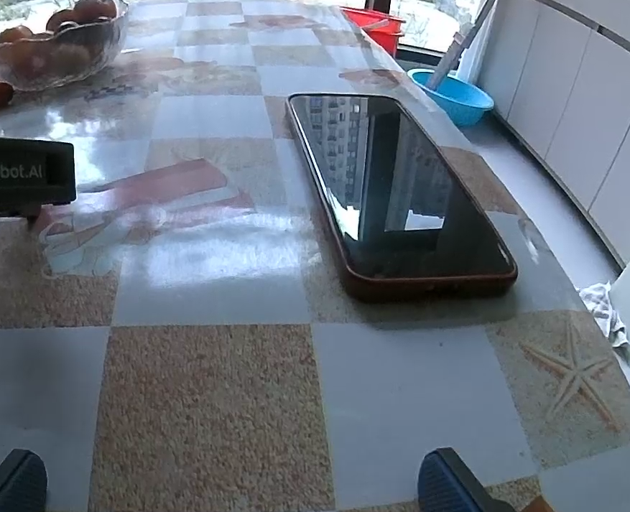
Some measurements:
What's the 3D distance the point at x=220, y=506 to the point at x=346, y=240 (cm)? A rough figure will do.
=> Approximately 10 cm.
What's the 3D distance the point at x=281, y=28 to the point at x=13, y=283 (cm)? A rough figure will do.
=> Approximately 39 cm.
What's the 3D distance the point at x=530, y=374 to the point at x=495, y=42 (cm)? A rough figure will do.
=> Approximately 190 cm.
Tell which is farther away: the point at x=29, y=419 or the point at x=13, y=283.
=> the point at x=13, y=283
In this picture, how far from the camera is the point at x=495, y=42 (cm)? A rough figure will do.
=> The depth is 162 cm.
Give me the depth of the point at x=346, y=240. Use cm. A rough figure will do.
=> Around 17 cm.
